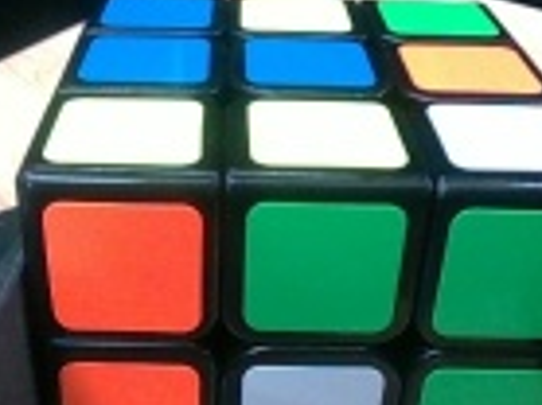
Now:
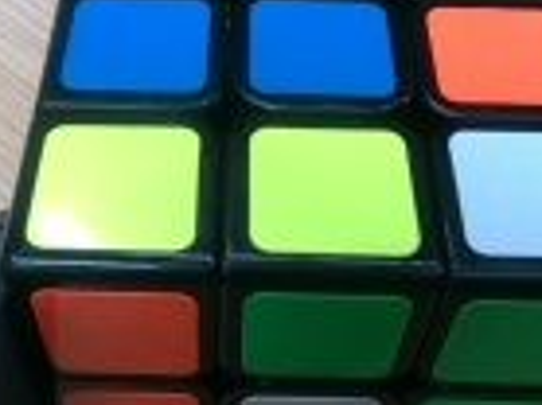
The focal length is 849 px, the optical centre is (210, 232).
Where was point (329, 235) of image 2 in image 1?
moved
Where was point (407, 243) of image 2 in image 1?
moved
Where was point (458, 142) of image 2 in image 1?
moved
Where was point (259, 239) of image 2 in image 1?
moved
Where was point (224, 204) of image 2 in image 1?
moved
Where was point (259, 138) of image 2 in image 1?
moved
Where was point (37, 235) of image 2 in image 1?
moved
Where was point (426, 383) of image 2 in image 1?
on the gripper
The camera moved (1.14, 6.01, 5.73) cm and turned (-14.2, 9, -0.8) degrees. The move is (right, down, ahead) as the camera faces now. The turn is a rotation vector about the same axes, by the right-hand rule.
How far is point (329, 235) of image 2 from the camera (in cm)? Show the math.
In image 1: it moved, so can't triangulate
Depth by eye ≈ 7.0 cm
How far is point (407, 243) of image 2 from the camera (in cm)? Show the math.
In image 1: it moved, so can't triangulate
Depth by eye ≈ 6.9 cm
